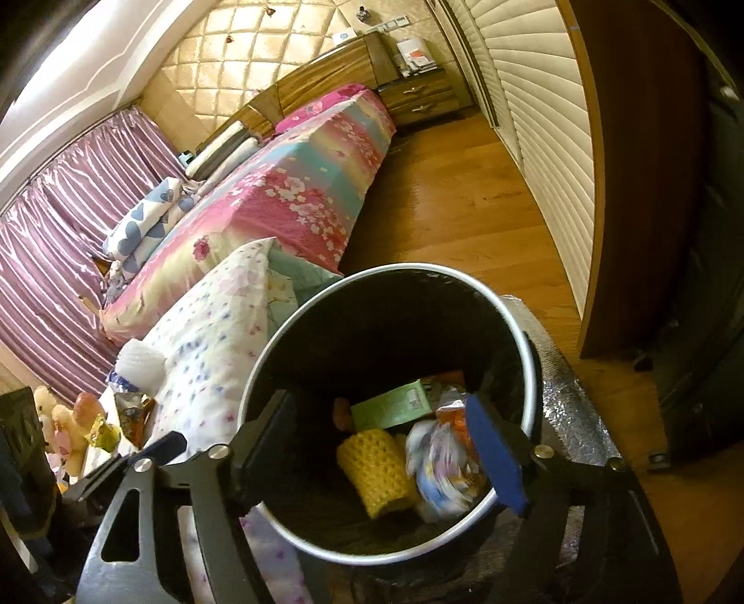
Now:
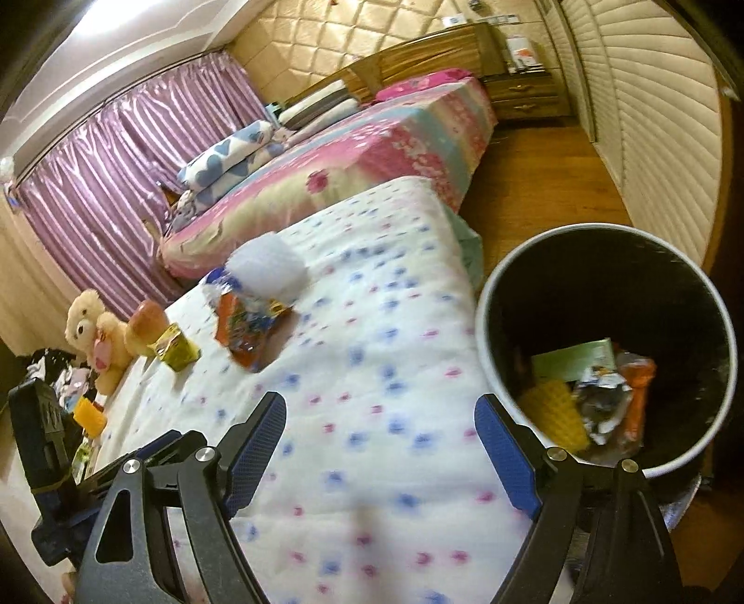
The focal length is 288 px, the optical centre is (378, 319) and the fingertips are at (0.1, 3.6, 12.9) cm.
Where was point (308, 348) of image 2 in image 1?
[157, 435]
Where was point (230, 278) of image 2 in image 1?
[120, 377]
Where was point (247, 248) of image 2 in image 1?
[121, 354]
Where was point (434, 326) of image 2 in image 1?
[205, 417]
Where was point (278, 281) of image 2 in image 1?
[144, 378]
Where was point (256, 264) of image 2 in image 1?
[127, 368]
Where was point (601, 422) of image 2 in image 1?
[418, 470]
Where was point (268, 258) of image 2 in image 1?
[133, 362]
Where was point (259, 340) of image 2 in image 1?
[140, 428]
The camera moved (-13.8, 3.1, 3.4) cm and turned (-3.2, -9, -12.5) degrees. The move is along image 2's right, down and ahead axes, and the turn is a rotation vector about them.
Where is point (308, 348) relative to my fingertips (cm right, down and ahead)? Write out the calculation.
In image 1: (157, 435)
Lens distortion: too large to triangulate
Depth ~ 19.2 cm
Right of the camera = (x - centre x) * depth / focal length = (308 - 378) * 19.2 / 288 = -4.7 cm
Down from the camera = (y - centre y) * depth / focal length = (348 - 319) * 19.2 / 288 = 1.9 cm
Offset = (right, down, depth) - fingertips = (-4.7, 1.9, 19.2) - (0.1, 3.6, 12.9) = (-4.8, -1.7, 6.3) cm
Would the fingertips close on that exact spot? no
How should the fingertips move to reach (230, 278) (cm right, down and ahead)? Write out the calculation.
In image 1: (120, 377)
Lens distortion: too large to triangulate
Depth ~ 25.7 cm
Right of the camera ~ -14.7 cm
Down from the camera ~ -4.2 cm
Offset = (right, down, depth) - fingertips = (-14.7, -4.2, 25.7) - (0.1, 3.6, 12.9) = (-14.8, -7.8, 12.8) cm
Would the fingertips close on that exact spot? no
